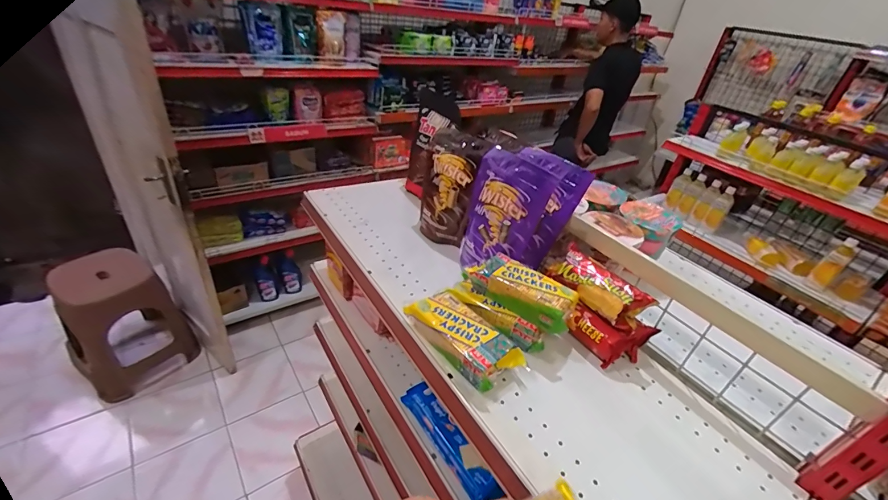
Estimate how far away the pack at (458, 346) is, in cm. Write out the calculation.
Edge pixels: (406, 305), (491, 388)
Physical size ≈ 16.3 cm
Size in pixels = √((491 - 406)² + (388 - 305)²) = 119 px
Focal length ≈ 390 px
Distance = focal length · physical size / size in pixels = 390 · 16.3 / 119 = 53.4 cm
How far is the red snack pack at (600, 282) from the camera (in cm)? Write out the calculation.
Edge pixels: (545, 259), (637, 323)
Physical size ≈ 16.6 cm
Size in pixels = √((637 - 545)² + (323 - 259)²) = 112 px
Distance = focal length · physical size / size in pixels = 390 · 16.6 / 112 = 57.8 cm
